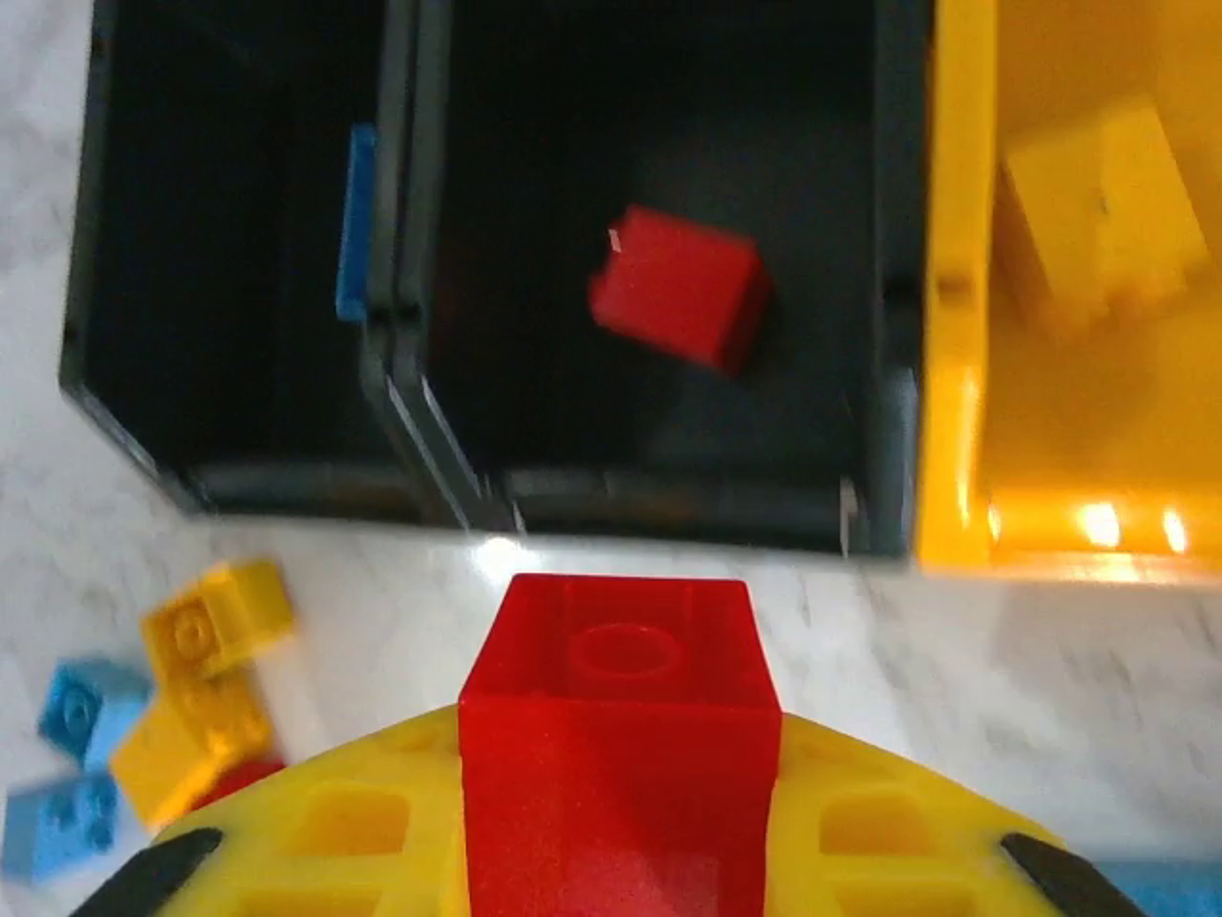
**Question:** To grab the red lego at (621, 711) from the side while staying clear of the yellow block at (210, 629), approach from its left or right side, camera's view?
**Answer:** right

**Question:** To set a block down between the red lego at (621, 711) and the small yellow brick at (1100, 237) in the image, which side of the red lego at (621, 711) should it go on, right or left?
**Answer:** right

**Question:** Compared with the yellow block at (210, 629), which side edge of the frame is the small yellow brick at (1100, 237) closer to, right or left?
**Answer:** right

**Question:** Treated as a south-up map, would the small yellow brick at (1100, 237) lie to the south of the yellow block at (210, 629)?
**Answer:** yes

